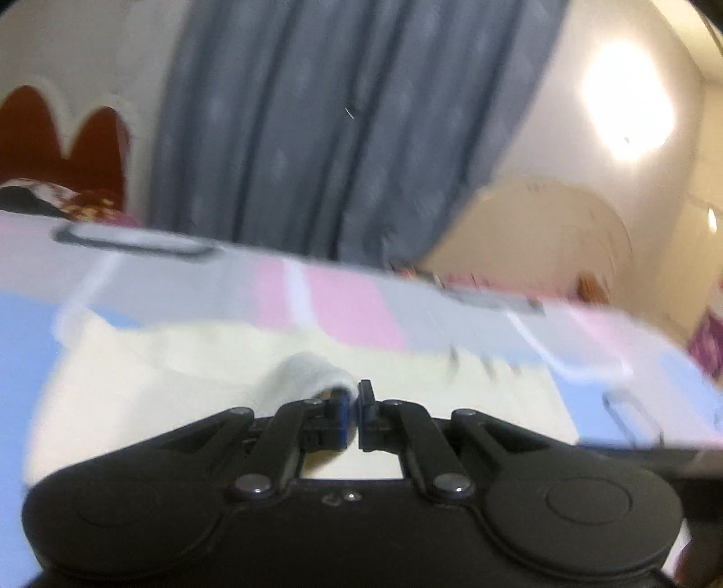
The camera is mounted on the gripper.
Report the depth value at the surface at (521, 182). I'd say 132.4 cm.
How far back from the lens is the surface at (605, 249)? Approximately 159.9 cm.
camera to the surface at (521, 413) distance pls Around 28.2 cm.
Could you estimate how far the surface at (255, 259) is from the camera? I'd estimate 41.6 cm.
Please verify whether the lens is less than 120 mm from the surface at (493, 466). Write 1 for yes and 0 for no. 1
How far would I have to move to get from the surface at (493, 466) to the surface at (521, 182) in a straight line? About 156.3 cm, straight-line.
